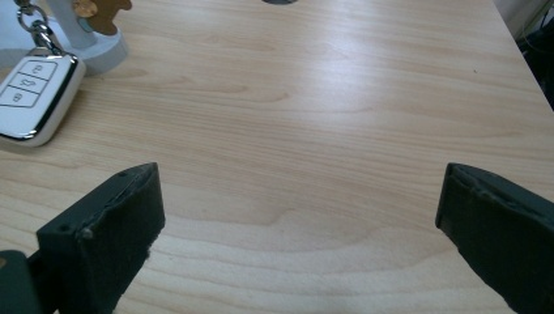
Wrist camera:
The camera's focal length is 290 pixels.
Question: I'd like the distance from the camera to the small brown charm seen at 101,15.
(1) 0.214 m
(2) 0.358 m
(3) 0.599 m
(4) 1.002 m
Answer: (1) 0.214 m

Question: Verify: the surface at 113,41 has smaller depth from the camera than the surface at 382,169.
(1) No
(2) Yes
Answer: (1) No

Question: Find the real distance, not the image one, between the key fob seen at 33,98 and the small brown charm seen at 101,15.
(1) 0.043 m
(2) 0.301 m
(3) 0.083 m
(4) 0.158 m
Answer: (3) 0.083 m

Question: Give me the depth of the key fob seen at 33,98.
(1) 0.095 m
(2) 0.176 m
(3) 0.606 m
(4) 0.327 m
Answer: (2) 0.176 m

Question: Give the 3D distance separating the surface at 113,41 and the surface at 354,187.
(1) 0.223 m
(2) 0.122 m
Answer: (1) 0.223 m

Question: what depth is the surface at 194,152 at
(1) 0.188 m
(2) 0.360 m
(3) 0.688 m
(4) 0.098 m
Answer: (1) 0.188 m

